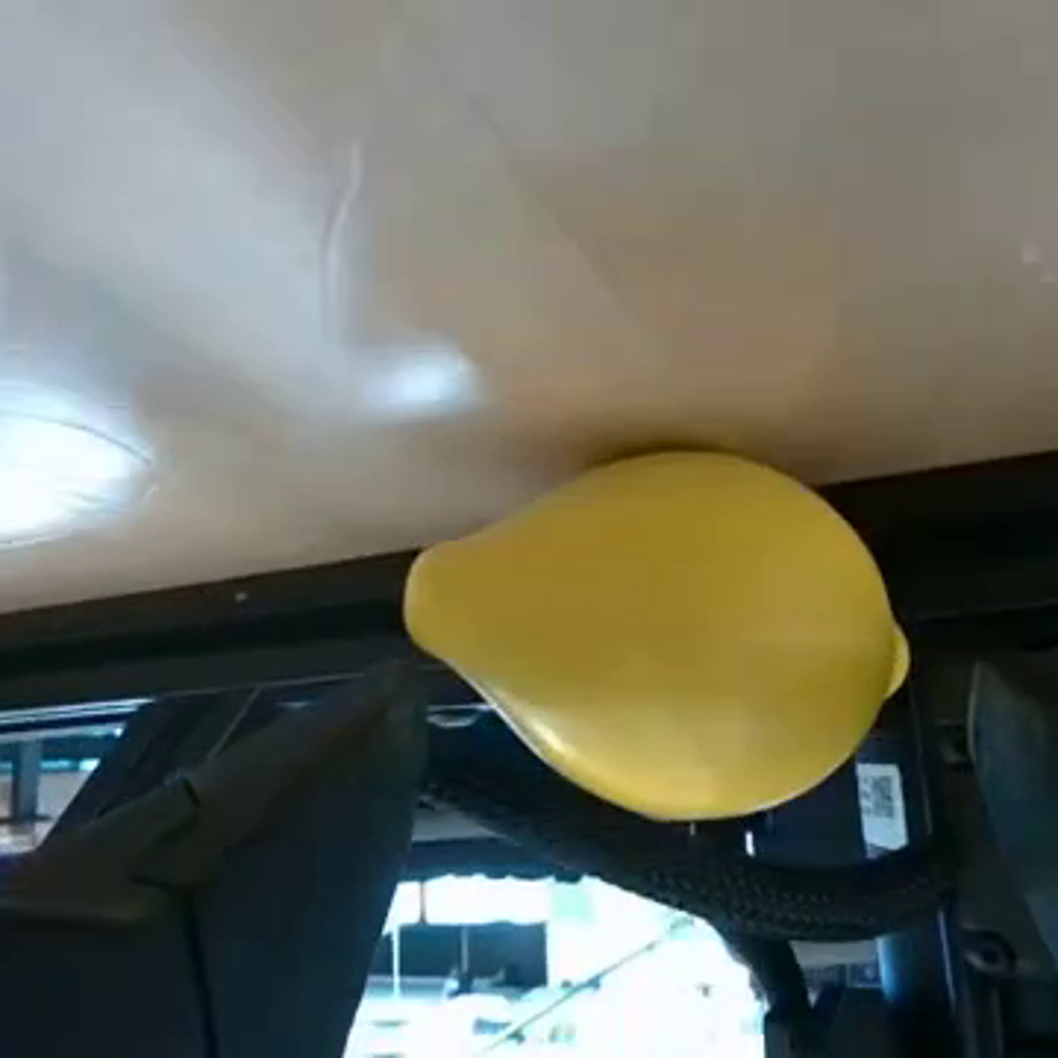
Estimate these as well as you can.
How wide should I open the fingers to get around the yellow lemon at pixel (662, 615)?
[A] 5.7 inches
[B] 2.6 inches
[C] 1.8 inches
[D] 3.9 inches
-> [C] 1.8 inches
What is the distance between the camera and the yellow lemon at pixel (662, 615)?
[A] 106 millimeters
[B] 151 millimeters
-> [A] 106 millimeters
